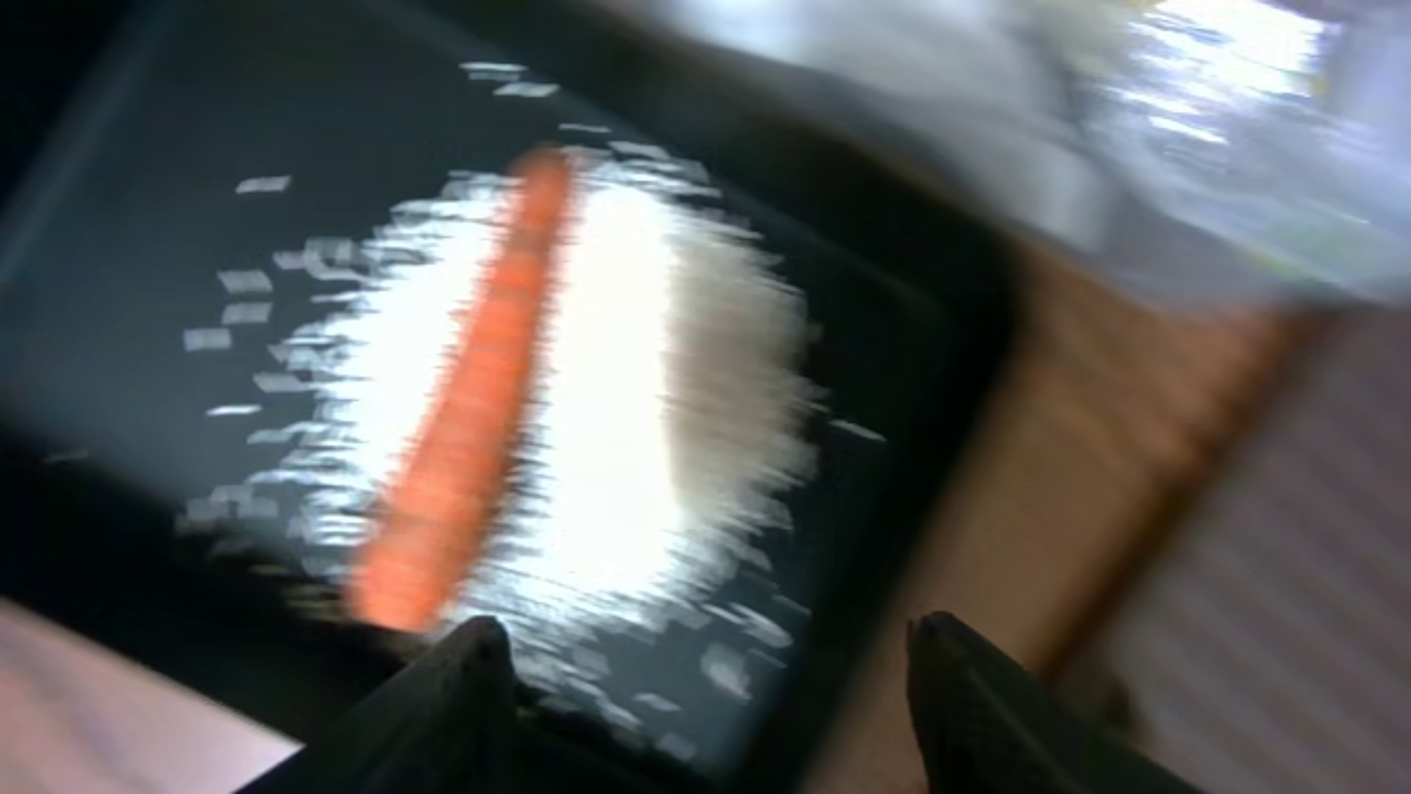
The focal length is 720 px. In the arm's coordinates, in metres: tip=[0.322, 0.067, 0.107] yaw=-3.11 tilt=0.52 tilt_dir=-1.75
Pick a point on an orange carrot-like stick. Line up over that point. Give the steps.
Orange carrot-like stick: at (461, 420)
Where the gripper would land: (660, 535)
Offset right in the picture ≈ -0.052 m
Offset up in the picture ≈ 0.033 m
Picture right, in the arm's axes = (cos(yaw), sin(yaw)) = (cos(-3.11), sin(-3.11)) = (-1.000, -0.032)
Picture up, in the arm's axes = (-sin(yaw), cos(yaw)) = (0.032, -1.000)
Move = offset right · picture right + offset up · picture up = -0.052 · (-1.000, -0.032) + 0.033 · (0.032, -1.000) = (0.053, -0.031) m
Goal = tip + move = (0.322, 0.067) + (0.053, -0.031) = (0.375, 0.036) m
Length of the move = √(0.053² + (-0.031)²) = 0.061 m
Lined up to begin with (within 0.02 m)? 0.061 ≥ 0.02, so no
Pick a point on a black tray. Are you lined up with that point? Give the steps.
Black tray: at (133, 221)
Where the gripper would land: (660, 535)
Offset right in the picture ≈ -0.148 m
Offset up in the picture ≈ 0.088 m
Picture right, in the arm's axes = (cos(yaw), sin(yaw)) = (cos(-3.11), sin(-3.11)) = (-1.000, -0.032)
Picture up, in the arm's axes = (-sin(yaw), cos(yaw)) = (0.032, -1.000)
Move = offset right · picture right + offset up · picture up = -0.148 · (-1.000, -0.032) + 0.088 · (0.032, -1.000) = (0.151, -0.083) m
Goal = tip + move = (0.322, 0.067) + (0.151, -0.083) = (0.473, -0.016) m
Length of the move = √(0.151² + (-0.083)²) = 0.172 m
Lined up (within 0.02 m)? 0.172 ≥ 0.02, so no
